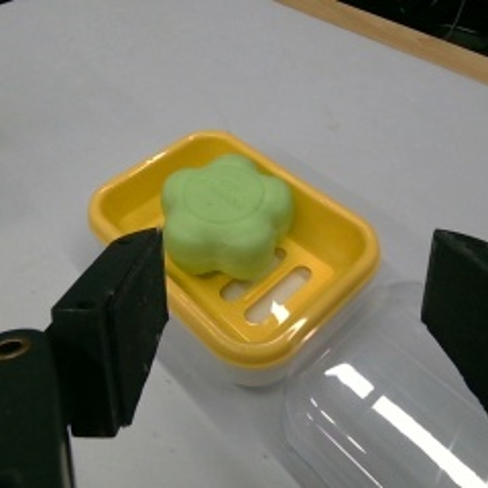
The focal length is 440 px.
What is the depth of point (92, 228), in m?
0.21
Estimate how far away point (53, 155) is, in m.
0.30
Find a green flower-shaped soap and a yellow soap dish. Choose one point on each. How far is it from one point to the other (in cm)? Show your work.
Green flower-shaped soap: pixel (226, 204), depth: about 20.4 cm
Yellow soap dish: pixel (253, 320), depth: about 21.0 cm
Difference across the image: about 5.6 cm
Depth difference = 21.0 - 20.4 = 0.6 cm
Distance = sqrt(difference across the image^2 + depth difference^2) = sqrt(5.6^2 + 0.6^2) = 5.6 cm
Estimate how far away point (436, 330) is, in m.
0.10
